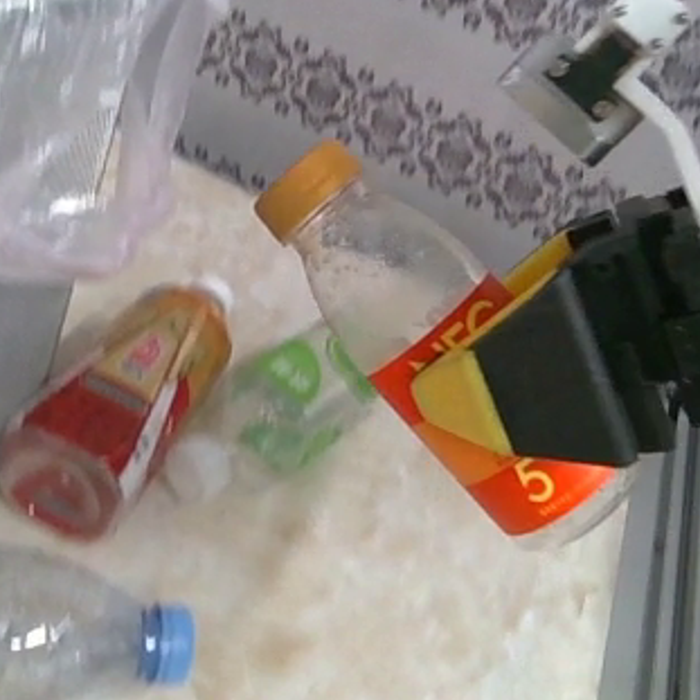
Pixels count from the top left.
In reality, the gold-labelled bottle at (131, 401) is 63 millimetres wide.
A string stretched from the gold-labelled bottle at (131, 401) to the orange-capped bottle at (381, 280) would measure 173 millimetres.
